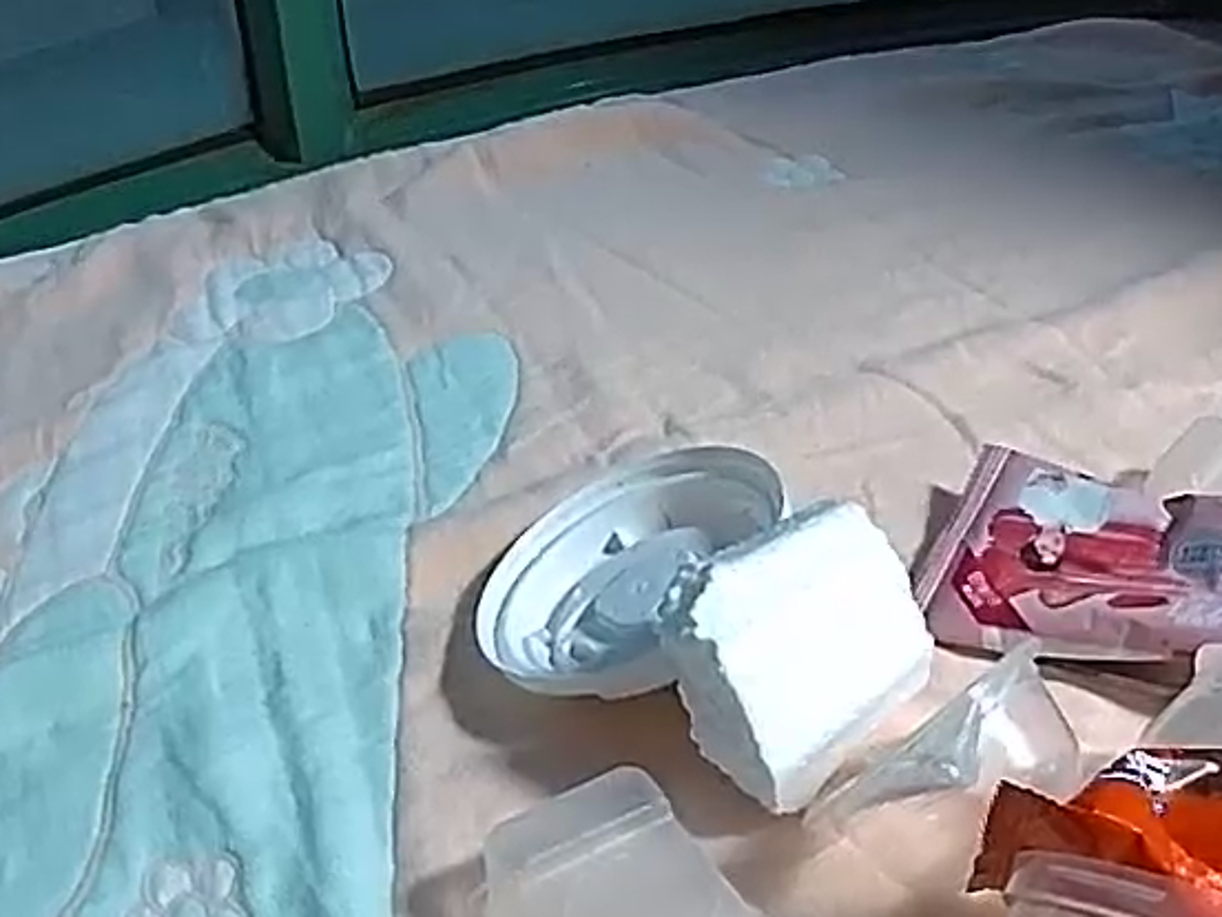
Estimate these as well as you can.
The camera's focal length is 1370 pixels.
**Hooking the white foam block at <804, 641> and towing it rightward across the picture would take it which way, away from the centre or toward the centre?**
Away from the centre.

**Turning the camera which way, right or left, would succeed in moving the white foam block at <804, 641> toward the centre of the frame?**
Right.

